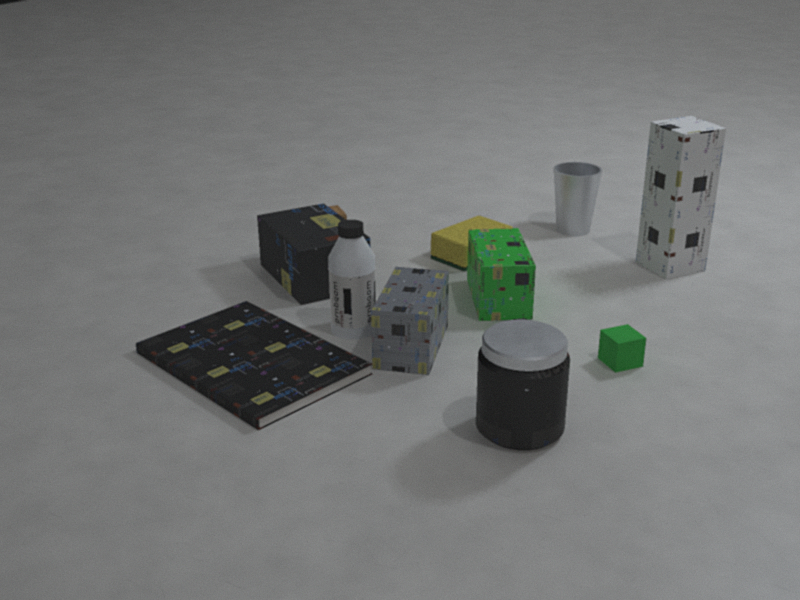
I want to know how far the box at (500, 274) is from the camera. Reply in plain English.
Depth: 115.5 centimetres.
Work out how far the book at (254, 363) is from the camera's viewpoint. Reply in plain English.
Approximately 106.1 centimetres.
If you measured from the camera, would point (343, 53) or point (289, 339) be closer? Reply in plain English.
Point (289, 339), I think.
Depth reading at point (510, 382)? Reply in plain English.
Point (510, 382) sits about 89.3 centimetres away.
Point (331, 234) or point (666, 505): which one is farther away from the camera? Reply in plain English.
Point (331, 234).
